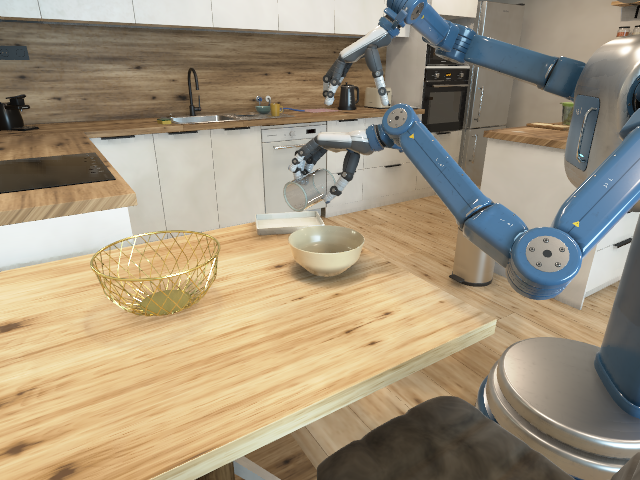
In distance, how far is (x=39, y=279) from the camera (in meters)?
1.07

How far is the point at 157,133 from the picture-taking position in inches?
111.84

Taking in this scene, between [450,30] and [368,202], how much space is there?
8.922 feet

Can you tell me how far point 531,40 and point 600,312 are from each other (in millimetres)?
3413

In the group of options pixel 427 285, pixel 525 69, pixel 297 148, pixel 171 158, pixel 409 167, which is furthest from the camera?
pixel 409 167

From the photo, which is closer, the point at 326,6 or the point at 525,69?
the point at 525,69

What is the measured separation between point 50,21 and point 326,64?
2198 millimetres

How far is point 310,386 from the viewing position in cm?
71.2

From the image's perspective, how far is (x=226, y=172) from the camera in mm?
3188

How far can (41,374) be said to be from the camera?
2.428ft

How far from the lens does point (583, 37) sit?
4.10 metres

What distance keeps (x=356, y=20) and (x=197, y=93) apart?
1500 mm

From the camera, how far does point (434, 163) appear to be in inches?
35.28

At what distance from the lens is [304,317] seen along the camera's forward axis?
91.0cm

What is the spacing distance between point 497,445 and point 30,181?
1592mm

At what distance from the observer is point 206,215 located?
3.21m

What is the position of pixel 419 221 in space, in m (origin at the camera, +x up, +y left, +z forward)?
(0.164, -0.884, 3.759)

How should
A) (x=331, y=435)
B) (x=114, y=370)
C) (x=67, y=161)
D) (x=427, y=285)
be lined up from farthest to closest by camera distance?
(x=67, y=161) > (x=331, y=435) > (x=427, y=285) > (x=114, y=370)

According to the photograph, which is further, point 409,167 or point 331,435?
point 409,167

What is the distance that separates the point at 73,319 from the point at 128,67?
2.79 meters

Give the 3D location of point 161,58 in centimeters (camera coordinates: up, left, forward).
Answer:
(138.0, 120.5, 321.9)

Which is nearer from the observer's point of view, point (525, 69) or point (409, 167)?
point (525, 69)

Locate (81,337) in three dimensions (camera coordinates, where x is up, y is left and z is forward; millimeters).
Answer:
(-194, 474, 842)
